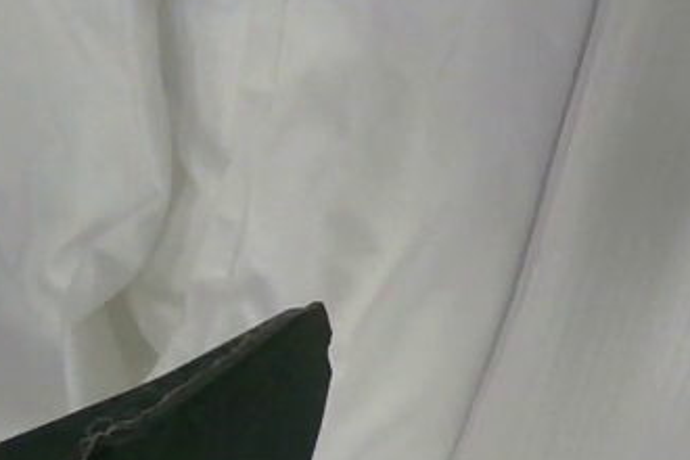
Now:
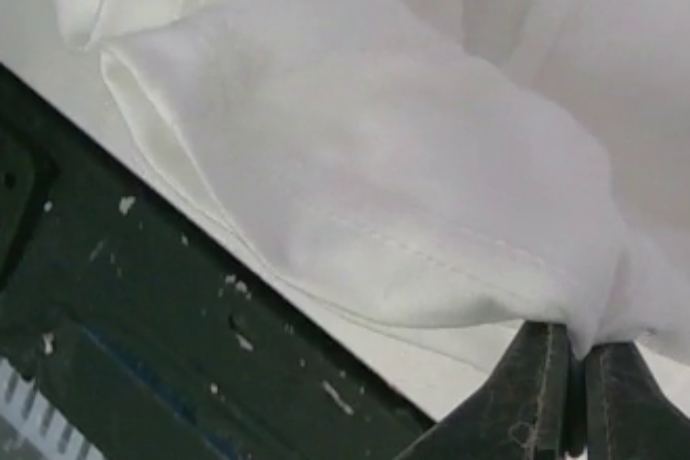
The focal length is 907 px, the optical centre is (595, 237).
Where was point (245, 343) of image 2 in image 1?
out of view
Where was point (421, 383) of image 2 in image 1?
out of view
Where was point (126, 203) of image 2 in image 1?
out of view
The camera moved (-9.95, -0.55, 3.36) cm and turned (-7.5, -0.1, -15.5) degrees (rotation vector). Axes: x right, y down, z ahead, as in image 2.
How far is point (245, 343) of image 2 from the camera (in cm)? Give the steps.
Same point in image 1: out of view, so can't triangulate
Depth by eye ≈ 32.2 cm
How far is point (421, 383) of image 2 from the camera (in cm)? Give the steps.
Same point in image 1: out of view, so can't triangulate
Depth by eye ≈ 29.9 cm
